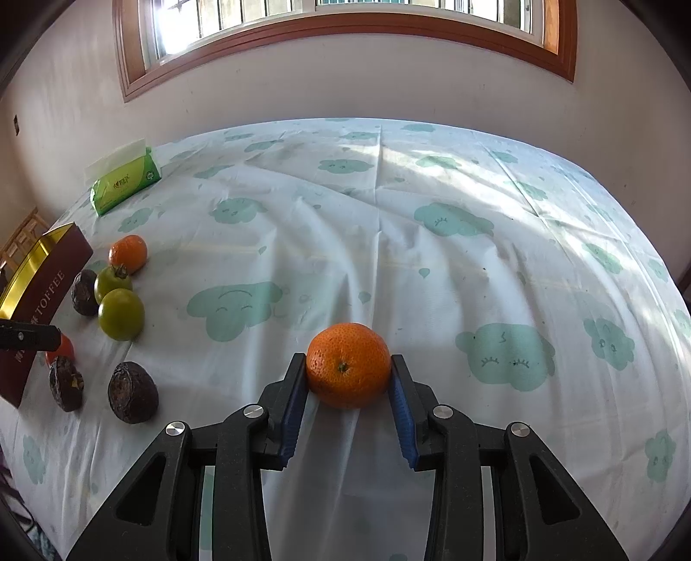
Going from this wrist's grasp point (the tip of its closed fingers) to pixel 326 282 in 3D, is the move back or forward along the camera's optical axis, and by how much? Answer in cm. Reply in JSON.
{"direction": "forward", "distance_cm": 3.8}

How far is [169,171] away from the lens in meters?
0.347

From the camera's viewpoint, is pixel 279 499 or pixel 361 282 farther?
pixel 361 282

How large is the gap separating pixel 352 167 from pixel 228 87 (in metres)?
0.680

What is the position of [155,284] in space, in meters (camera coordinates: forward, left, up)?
(0.174, 0.154, 0.007)

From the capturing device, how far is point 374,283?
165mm

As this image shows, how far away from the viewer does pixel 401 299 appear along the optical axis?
6.15 inches

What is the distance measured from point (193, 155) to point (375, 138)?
33.2cm

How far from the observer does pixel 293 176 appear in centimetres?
27.2

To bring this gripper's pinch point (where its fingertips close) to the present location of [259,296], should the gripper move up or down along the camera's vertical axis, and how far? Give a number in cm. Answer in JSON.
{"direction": "up", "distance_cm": 3.4}

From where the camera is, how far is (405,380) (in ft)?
0.316

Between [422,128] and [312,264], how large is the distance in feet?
1.314

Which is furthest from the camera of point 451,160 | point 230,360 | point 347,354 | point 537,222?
point 451,160

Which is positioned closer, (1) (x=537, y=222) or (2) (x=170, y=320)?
(2) (x=170, y=320)

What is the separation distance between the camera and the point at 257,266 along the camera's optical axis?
0.591ft

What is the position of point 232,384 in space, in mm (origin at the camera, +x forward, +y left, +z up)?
(124, 60, -48)

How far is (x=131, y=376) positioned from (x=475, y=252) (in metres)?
0.235

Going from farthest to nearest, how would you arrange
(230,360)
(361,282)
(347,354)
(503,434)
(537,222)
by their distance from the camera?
(537,222), (361,282), (230,360), (347,354), (503,434)

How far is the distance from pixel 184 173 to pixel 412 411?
43.8cm

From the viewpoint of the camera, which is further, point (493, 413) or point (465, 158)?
point (465, 158)

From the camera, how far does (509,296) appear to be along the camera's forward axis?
0.152m

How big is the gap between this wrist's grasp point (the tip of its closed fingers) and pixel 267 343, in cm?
4.7

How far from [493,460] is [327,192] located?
240mm

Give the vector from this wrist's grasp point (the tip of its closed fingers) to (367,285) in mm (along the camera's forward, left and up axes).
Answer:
(34, -12, 41)

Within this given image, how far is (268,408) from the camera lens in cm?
7.9

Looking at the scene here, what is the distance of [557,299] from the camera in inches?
5.94

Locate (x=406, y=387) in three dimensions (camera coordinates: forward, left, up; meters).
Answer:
(0.092, -0.022, -0.035)
